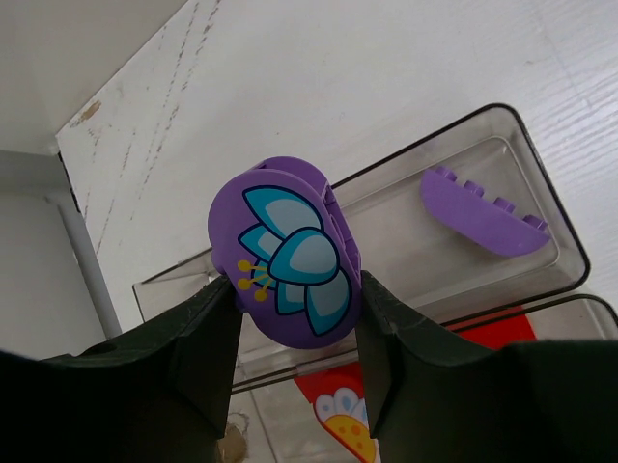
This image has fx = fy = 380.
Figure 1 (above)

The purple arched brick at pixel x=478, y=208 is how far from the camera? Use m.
About 0.173 m.
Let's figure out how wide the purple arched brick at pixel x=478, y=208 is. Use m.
About 0.019 m.
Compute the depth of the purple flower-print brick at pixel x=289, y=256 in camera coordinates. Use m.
About 0.116 m.
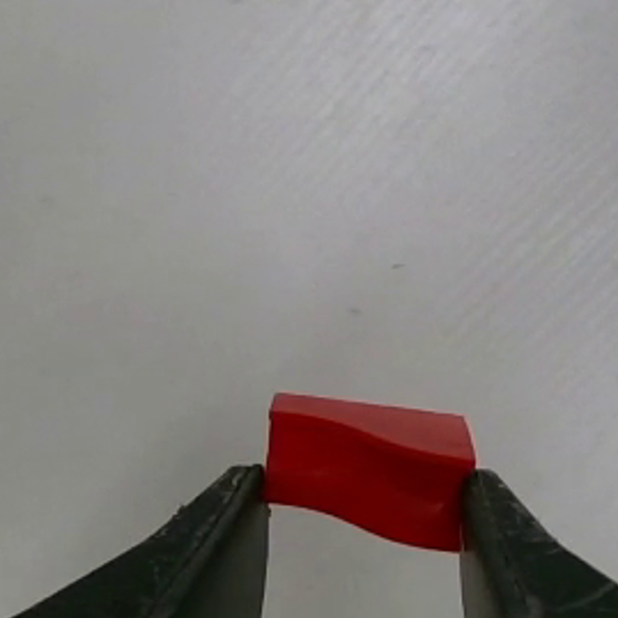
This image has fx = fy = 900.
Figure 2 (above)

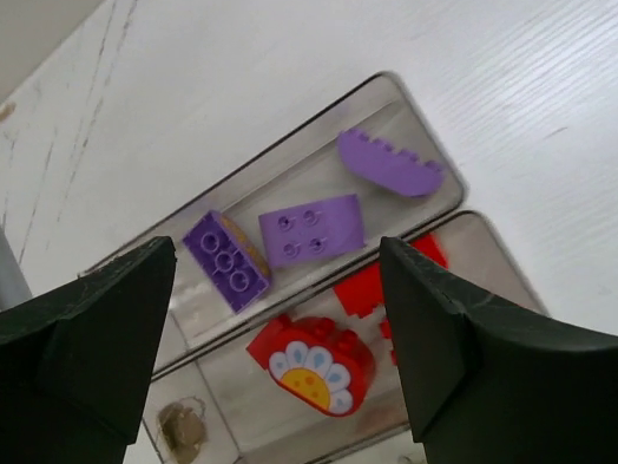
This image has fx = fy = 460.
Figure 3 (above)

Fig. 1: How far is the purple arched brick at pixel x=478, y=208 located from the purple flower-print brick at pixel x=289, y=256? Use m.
About 0.103 m.
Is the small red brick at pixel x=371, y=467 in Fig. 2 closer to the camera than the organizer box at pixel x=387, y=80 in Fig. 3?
Yes.
